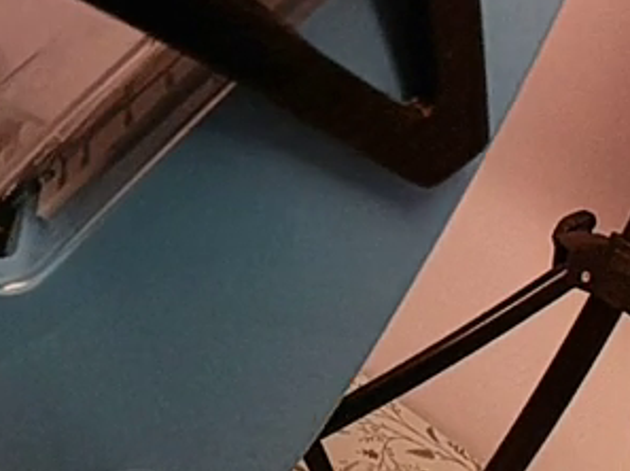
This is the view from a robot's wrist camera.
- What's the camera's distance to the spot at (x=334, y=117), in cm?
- I'd say 10.7 centimetres.
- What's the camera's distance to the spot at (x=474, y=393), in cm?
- I'd say 68.8 centimetres.
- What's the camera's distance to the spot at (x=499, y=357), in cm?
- I'd say 67.5 centimetres.
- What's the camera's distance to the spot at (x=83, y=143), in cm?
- I'd say 11.6 centimetres.
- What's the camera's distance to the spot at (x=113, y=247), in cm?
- I'd say 11.1 centimetres.
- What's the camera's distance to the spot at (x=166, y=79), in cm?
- I'd say 11.4 centimetres.
